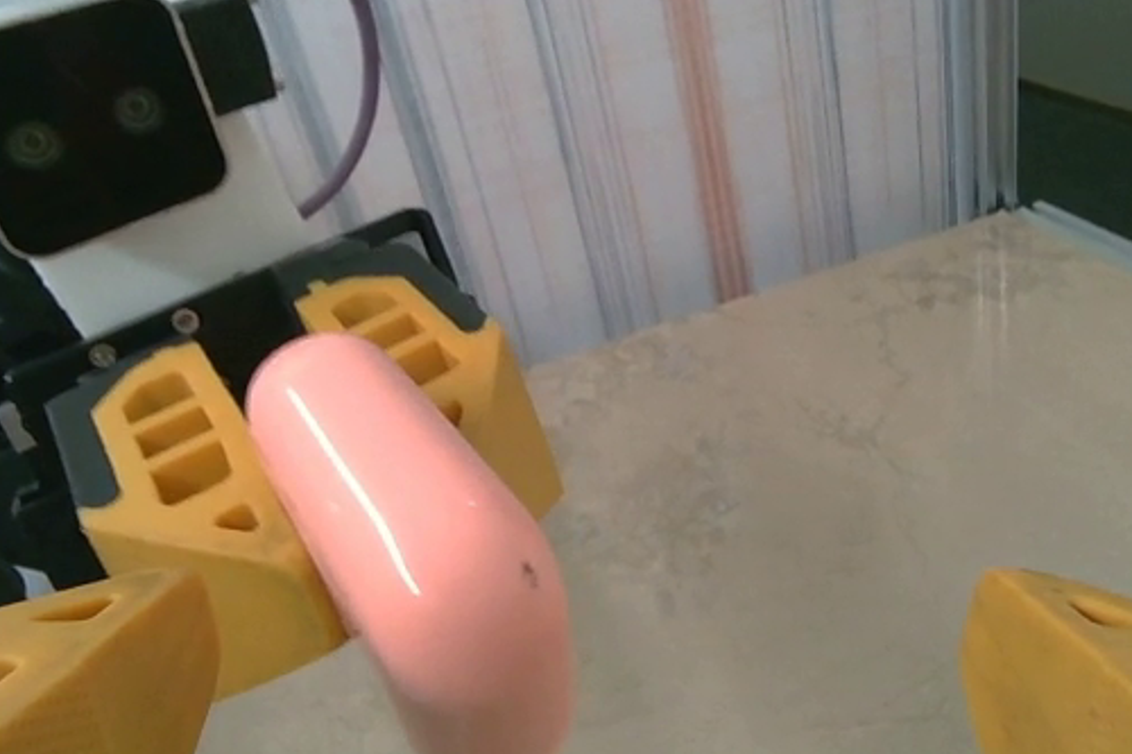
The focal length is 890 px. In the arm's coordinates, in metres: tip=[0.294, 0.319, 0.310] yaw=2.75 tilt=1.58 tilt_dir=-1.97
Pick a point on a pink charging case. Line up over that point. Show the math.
Pink charging case: pixel (438, 567)
Where the gripper would land: (599, 628)
Error right in the picture ≈ -0.016 m
Error up in the picture ≈ 0.001 m
Picture right, in the arm's axes = (cos(yaw), sin(yaw)) = (cos(2.75), sin(2.75)) = (-0.924, 0.382)
Picture up, in the arm's axes = (-sin(yaw), cos(yaw)) = (-0.382, -0.924)
Move = error right × picture right + error up × picture up = -0.016 × (-0.924, 0.382) + 0.001 × (-0.382, -0.924) = (0.014, -0.007) m
Goal = tip + move = (0.294, 0.319) + (0.014, -0.007) = (0.308, 0.312) m
Distance to move = √(0.014² + (-0.007)²) = 0.016 m
Lined up already (within 0.02 m)? 0.016 < 0.02, so yes
